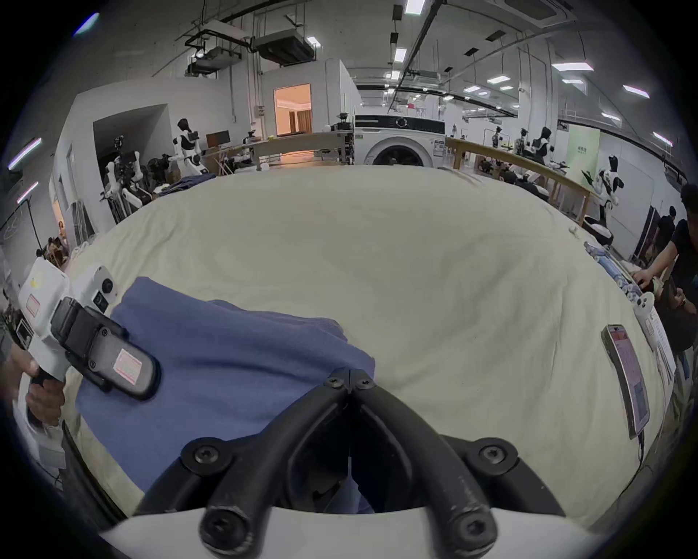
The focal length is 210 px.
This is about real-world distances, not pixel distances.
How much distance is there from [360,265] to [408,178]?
496 mm

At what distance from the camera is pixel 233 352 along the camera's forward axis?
166 millimetres

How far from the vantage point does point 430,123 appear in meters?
0.98

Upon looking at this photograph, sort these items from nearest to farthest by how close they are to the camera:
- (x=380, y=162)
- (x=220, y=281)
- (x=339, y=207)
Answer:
1. (x=220, y=281)
2. (x=339, y=207)
3. (x=380, y=162)

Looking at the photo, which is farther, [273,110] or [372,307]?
[273,110]

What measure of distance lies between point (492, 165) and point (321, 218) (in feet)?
20.74

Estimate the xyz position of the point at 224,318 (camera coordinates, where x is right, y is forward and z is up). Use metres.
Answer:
(-0.118, 0.173, -0.037)

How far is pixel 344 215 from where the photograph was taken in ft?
1.08

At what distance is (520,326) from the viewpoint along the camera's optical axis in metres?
0.15

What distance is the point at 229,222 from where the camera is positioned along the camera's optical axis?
33.9cm

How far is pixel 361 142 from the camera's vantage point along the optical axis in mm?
1122

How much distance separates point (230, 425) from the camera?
137 mm

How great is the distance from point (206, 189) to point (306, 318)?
0.83m

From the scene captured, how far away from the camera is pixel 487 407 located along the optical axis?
0.335 ft

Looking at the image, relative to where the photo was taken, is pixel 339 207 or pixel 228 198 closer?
pixel 339 207

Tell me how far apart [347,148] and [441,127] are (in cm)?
71.0

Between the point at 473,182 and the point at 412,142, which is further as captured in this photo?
the point at 412,142

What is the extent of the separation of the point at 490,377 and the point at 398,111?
806.4cm

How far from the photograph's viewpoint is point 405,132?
1.03m

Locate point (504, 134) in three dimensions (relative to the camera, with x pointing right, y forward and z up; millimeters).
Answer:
(4558, 3868, 4252)

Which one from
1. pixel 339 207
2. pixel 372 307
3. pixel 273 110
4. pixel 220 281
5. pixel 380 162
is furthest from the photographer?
pixel 273 110

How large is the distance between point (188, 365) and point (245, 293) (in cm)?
9.7

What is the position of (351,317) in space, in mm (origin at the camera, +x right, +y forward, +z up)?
(2, 169, -31)
